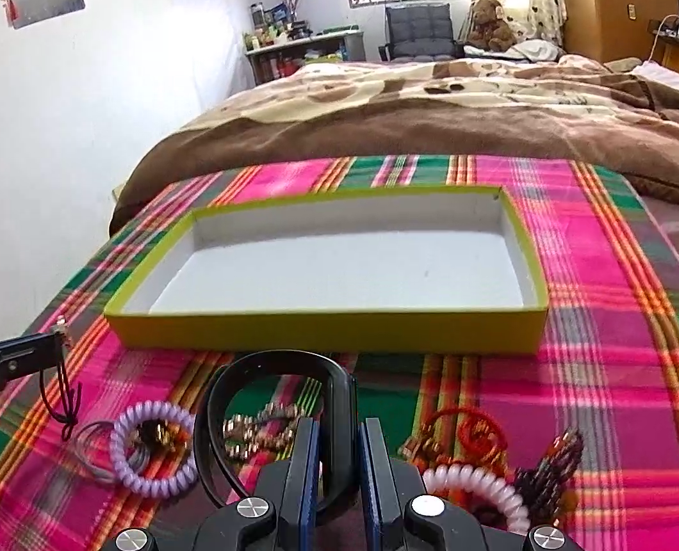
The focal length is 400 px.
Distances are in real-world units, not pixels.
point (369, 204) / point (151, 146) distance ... 5.9 feet.
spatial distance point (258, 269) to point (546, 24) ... 9.5 feet.
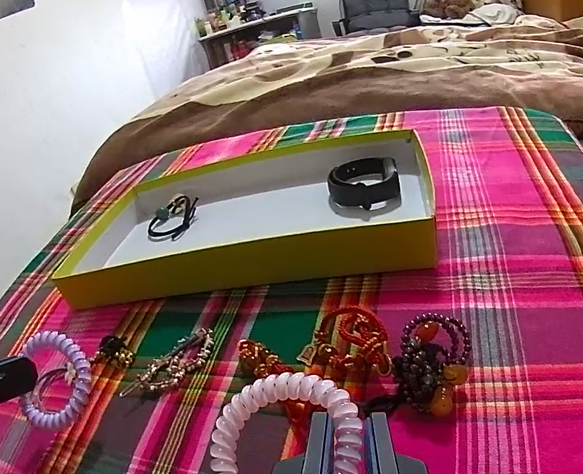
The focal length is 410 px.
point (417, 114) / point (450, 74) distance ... 1.7 feet.
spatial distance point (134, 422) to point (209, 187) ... 0.8 feet.
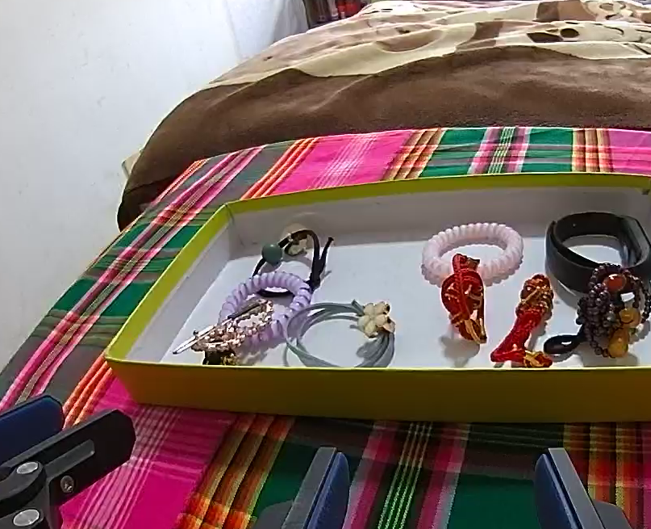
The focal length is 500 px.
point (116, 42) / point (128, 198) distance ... 3.1 feet.
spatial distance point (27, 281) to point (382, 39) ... 3.9 feet.
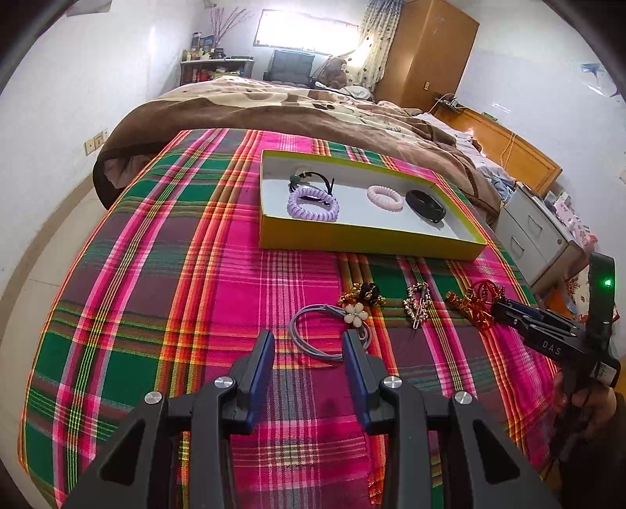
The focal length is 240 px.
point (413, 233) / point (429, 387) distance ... 0.4 feet.
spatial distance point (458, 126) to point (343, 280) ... 7.4 feet.
